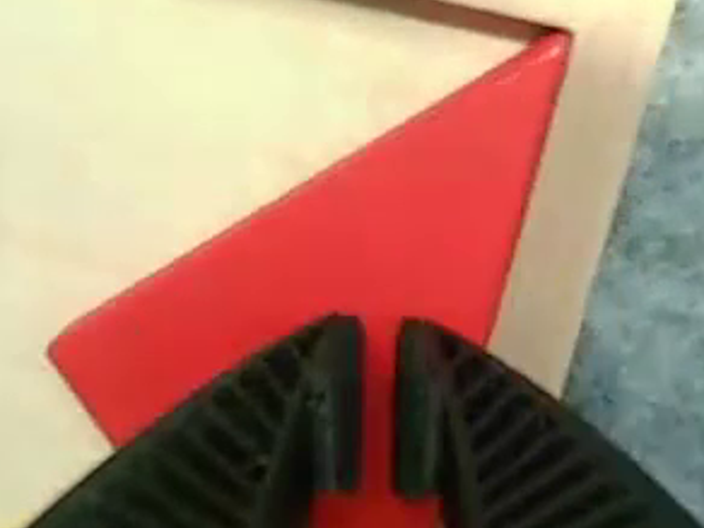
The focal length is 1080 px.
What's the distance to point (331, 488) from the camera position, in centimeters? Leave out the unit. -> 11.6
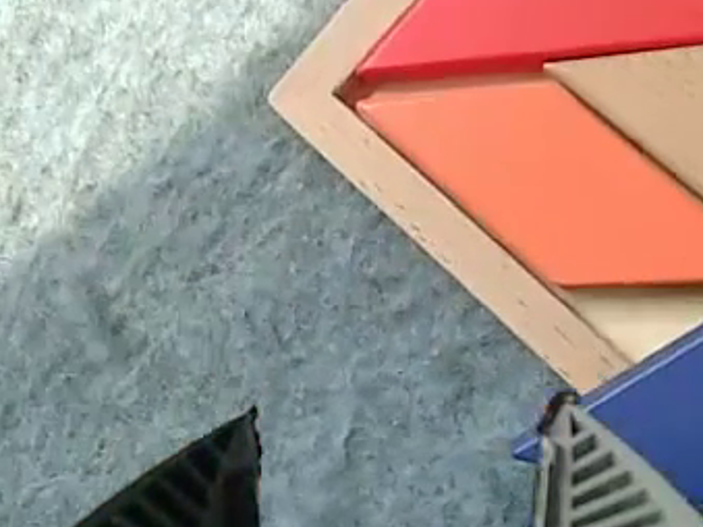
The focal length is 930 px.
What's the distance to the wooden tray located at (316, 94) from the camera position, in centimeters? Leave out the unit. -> 17.2
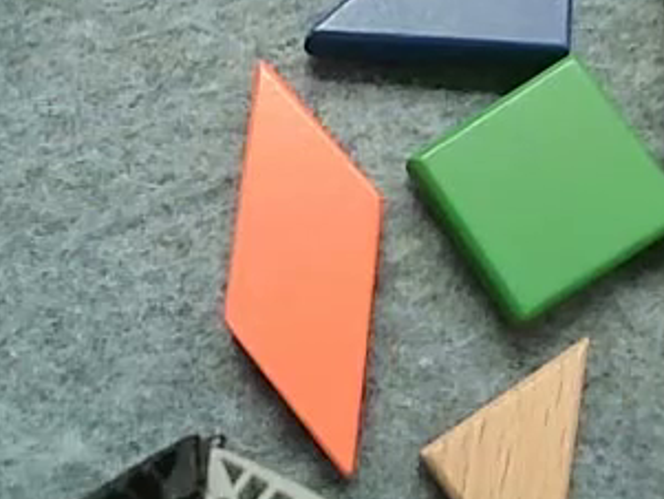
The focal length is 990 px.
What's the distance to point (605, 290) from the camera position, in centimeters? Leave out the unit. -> 18.2
